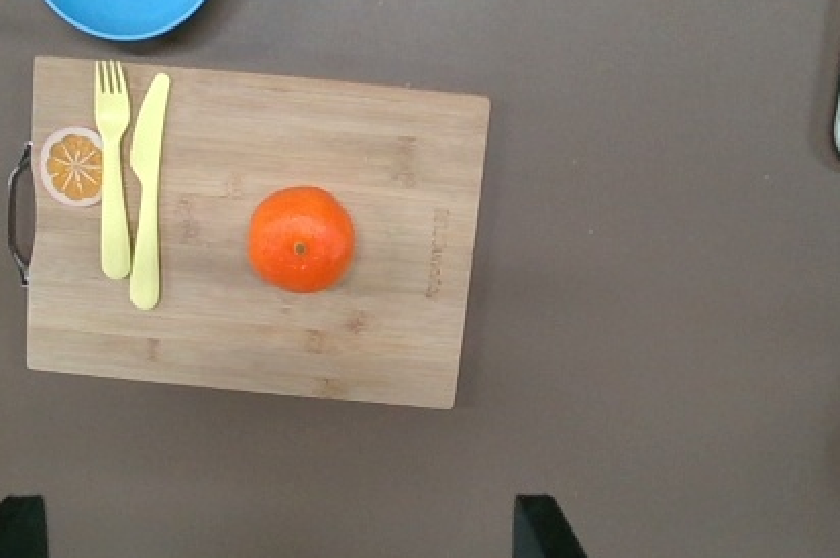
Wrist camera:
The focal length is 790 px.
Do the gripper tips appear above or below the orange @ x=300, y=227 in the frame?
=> below
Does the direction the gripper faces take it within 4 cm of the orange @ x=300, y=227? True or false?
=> true
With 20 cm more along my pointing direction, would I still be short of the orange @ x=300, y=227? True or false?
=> true
